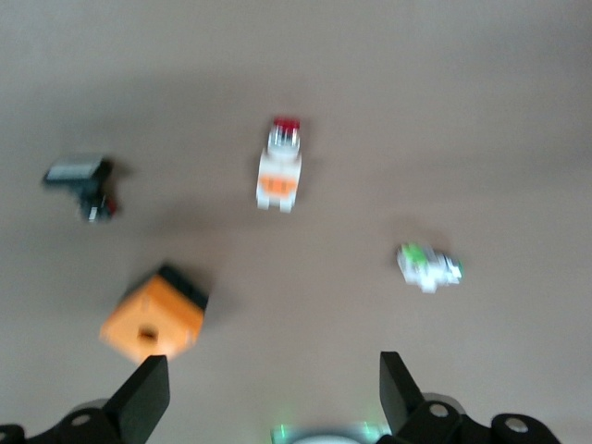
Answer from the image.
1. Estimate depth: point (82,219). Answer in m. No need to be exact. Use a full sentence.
Point (82,219) has a depth from the camera of 0.37 metres.
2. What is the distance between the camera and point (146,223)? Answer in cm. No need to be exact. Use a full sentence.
Along the camera's viewing axis, point (146,223) is 37 centimetres out.
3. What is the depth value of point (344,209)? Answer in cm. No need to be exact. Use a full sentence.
The depth of point (344,209) is 37 centimetres.
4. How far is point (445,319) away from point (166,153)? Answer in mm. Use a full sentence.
The estimated distance from point (166,153) to point (445,319) is 376 millimetres.
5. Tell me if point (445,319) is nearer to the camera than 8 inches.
Nope
